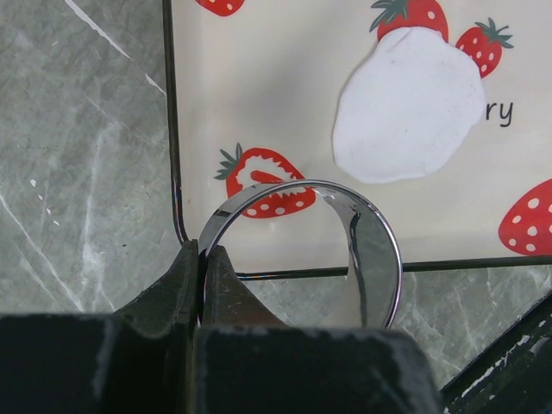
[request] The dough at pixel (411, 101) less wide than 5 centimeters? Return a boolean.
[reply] False
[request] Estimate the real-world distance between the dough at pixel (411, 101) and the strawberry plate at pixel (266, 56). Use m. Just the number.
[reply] 0.10
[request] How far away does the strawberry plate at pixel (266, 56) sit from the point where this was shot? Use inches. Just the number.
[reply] 9
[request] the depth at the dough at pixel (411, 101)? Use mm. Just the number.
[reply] 242
